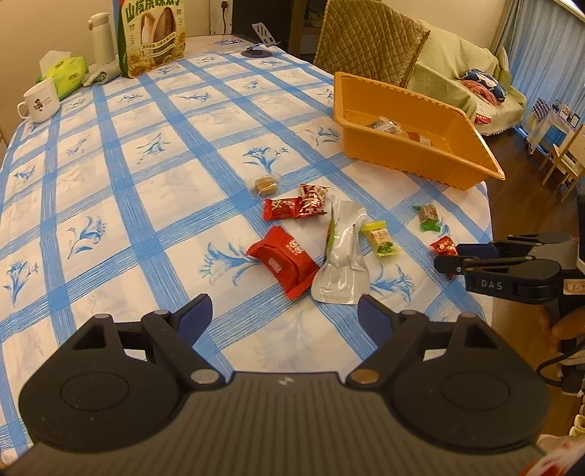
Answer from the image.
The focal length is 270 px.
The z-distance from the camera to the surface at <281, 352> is 21 centimetres.
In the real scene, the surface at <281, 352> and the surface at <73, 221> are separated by 28 centimetres, point to point.
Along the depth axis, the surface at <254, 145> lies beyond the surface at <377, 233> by 9 centimetres.
